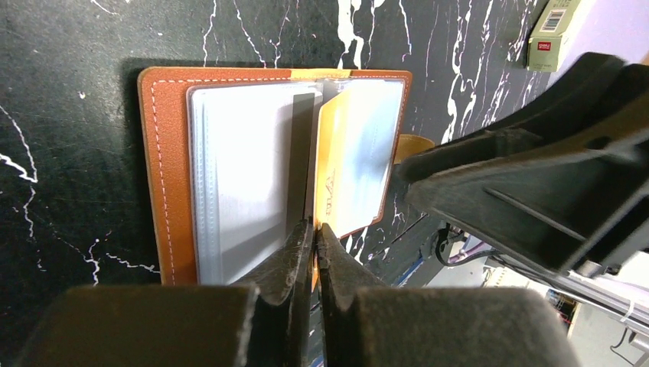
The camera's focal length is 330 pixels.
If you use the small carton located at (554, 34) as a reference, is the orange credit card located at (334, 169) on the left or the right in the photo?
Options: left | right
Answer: left
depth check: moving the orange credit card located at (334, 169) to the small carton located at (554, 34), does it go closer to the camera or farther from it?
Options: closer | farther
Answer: farther
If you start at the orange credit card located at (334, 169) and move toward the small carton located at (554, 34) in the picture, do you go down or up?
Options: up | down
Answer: up
